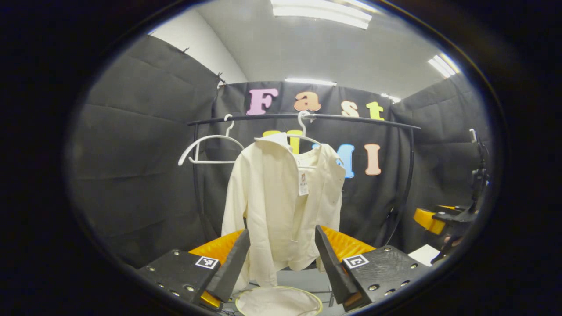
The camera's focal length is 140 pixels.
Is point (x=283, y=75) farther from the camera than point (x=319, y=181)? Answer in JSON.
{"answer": true}

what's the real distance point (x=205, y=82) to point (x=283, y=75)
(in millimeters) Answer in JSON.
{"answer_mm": 2175}

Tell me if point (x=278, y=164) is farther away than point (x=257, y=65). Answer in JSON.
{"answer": false}

